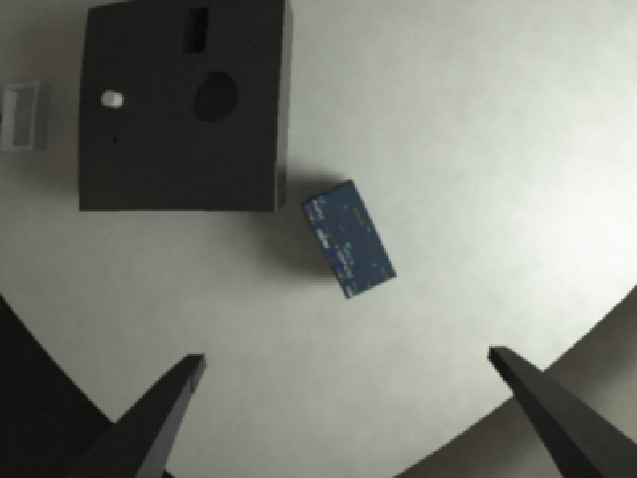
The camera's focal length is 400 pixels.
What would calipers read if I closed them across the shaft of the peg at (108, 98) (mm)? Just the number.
11

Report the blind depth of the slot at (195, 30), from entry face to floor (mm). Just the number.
35

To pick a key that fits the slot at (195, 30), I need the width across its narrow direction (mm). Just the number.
18

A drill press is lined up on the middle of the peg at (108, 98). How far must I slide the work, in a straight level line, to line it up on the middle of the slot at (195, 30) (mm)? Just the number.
80

